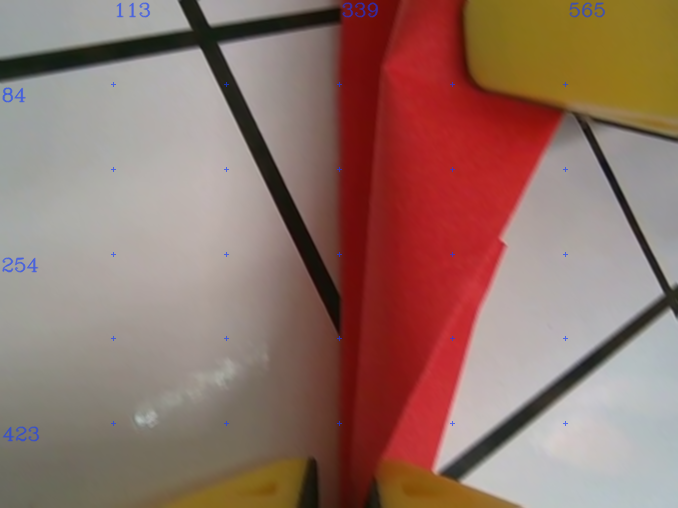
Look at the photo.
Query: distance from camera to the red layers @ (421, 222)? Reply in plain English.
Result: It's roughly 3.5 inches from the lens.
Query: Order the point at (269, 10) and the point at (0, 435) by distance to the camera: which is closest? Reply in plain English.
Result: The point at (0, 435) is the nearer one.
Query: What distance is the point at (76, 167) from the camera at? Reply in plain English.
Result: Looks like 3.7 inches.
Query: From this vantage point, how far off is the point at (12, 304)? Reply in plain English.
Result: The camera is 3.3 inches from the point at (12, 304).
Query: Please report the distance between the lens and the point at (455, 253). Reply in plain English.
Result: Around 3.5 inches.
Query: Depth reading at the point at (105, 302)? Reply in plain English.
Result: Depth: 3.5 inches.
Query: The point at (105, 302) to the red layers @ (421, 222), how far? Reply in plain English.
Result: 2.1 inches
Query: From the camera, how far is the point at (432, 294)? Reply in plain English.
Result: Its depth is about 3.4 inches.
